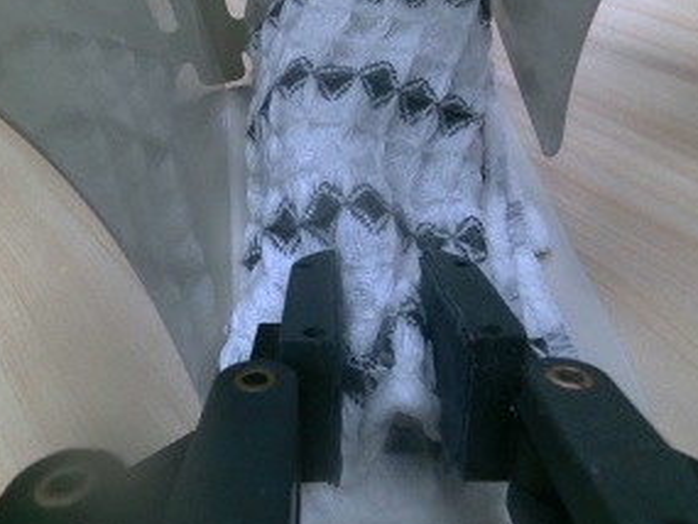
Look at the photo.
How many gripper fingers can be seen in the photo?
There are two gripper fingers.
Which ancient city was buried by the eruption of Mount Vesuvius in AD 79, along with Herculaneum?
Pompeii
Estimate depth: the spot at pixel column 329, row 326. Use a full sentence.
In camera coordinates, the spot at pixel column 329, row 326 has a depth of 0.073 m.
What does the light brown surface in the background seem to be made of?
Wood, or something wood-like
Need the farther of the patterned white cloth seen at column 371, row 155 and the spot at pixel column 660, row 189 from the camera. Use a full sentence.
Between the patterned white cloth seen at column 371, row 155 and the spot at pixel column 660, row 189, the one lying at greater depth is the spot at pixel column 660, row 189.
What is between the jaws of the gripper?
A bunched-up part of a white cloth with dark diamond shapes is between the jaws.
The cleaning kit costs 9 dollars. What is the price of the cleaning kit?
9 dollars
